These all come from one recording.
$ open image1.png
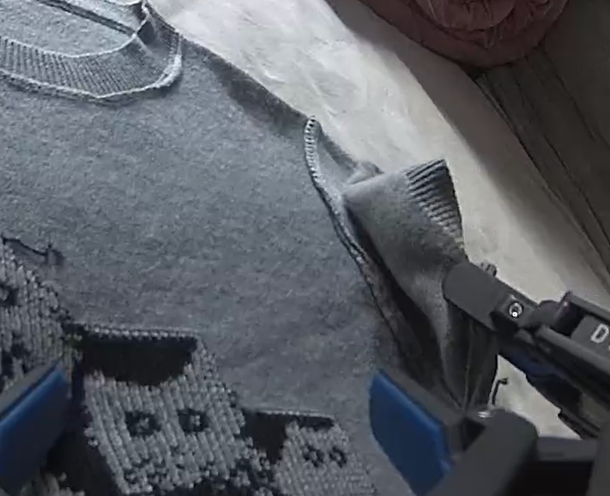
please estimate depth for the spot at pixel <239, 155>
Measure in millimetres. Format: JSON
{"estimate_mm": 297}
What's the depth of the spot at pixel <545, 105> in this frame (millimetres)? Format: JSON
{"estimate_mm": 927}
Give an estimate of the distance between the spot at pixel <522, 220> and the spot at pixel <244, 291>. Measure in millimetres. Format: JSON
{"estimate_mm": 465}
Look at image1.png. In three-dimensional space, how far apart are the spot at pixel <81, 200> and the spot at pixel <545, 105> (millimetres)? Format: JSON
{"estimate_mm": 876}
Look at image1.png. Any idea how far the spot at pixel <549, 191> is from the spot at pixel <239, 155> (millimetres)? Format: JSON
{"estimate_mm": 628}
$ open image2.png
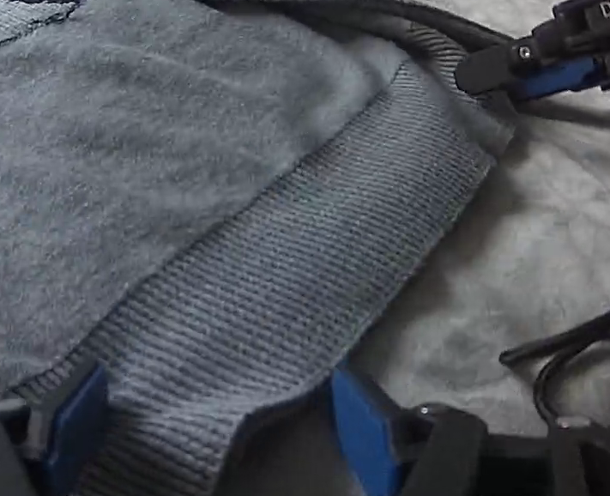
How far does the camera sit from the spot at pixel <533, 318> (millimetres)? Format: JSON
{"estimate_mm": 197}
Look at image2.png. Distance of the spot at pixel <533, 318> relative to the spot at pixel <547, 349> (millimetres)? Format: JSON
{"estimate_mm": 15}
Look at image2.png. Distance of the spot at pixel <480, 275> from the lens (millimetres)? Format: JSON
{"estimate_mm": 208}
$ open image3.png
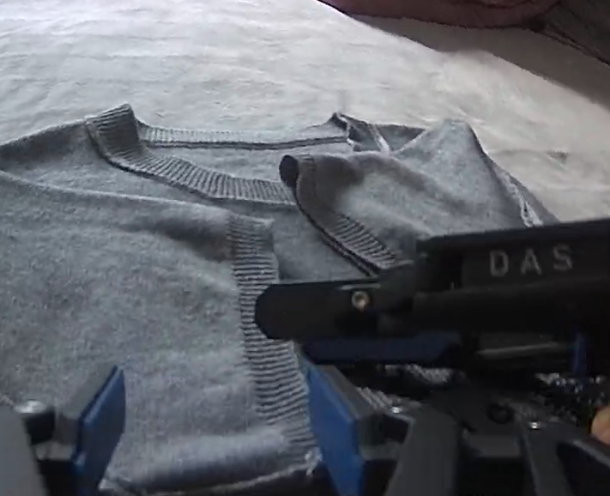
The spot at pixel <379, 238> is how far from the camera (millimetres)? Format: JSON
{"estimate_mm": 307}
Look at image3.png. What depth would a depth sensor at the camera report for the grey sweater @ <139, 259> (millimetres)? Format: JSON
{"estimate_mm": 257}
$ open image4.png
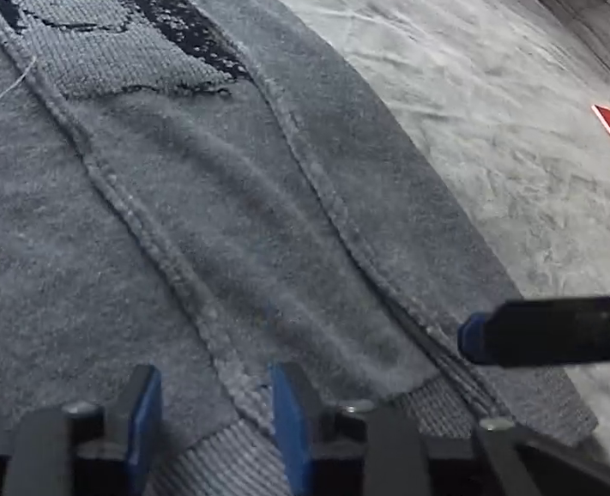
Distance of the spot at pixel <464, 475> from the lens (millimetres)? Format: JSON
{"estimate_mm": 95}
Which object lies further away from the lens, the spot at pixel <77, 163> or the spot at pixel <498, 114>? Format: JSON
{"estimate": "spot at pixel <498, 114>"}
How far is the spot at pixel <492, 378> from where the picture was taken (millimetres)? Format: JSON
{"estimate_mm": 248}
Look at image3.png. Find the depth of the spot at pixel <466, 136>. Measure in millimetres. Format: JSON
{"estimate_mm": 410}
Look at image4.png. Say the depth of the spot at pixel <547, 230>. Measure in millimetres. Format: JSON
{"estimate_mm": 387}
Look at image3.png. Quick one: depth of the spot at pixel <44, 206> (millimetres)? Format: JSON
{"estimate_mm": 268}
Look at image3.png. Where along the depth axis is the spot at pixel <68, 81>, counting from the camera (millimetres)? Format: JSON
{"estimate_mm": 417}
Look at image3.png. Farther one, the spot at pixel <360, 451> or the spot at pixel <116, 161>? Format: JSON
{"estimate": "spot at pixel <116, 161>"}
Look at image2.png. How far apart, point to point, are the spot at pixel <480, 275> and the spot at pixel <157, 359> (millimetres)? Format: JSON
{"estimate_mm": 109}
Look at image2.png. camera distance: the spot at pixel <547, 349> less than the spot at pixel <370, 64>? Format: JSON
{"estimate": true}
